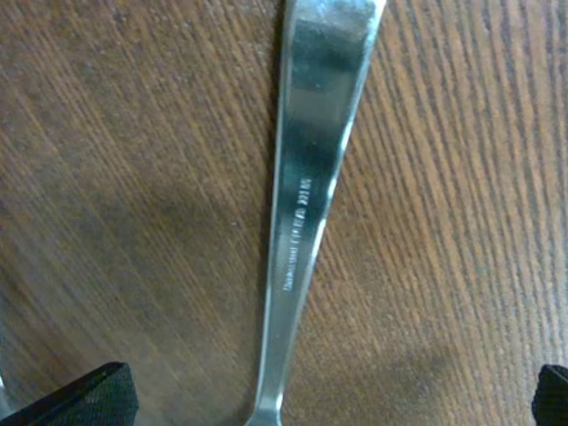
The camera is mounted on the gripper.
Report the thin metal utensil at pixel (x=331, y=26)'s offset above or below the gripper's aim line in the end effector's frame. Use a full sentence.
For the arm to point straight at the thin metal utensil at pixel (x=331, y=26), its up/down shift in the gripper frame is 74 millimeters up.

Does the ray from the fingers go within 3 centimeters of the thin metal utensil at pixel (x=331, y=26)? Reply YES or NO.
NO.

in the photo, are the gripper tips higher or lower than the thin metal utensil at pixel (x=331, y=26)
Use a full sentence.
In the photo, the gripper tips appear lower than the thin metal utensil at pixel (x=331, y=26).

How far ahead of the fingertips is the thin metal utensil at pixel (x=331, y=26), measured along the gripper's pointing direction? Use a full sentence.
Counting only the direction the gripper points, the thin metal utensil at pixel (x=331, y=26) is ahead of the jaw tips by 24 millimeters.

